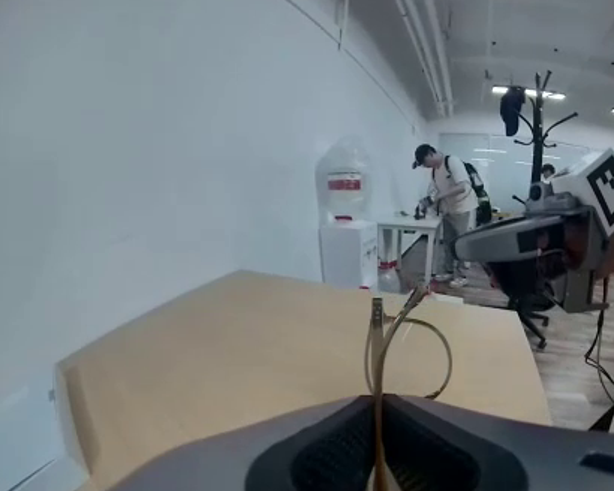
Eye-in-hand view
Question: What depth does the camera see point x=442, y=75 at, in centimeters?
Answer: 230.2 centimeters

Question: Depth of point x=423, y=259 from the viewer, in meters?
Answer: 3.160 meters

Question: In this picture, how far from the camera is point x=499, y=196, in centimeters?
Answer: 338.6 centimeters

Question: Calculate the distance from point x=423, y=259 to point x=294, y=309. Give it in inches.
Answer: 124.2 inches

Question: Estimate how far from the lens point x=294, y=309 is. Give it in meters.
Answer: 0.580 meters

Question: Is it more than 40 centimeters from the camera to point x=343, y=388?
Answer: Nope

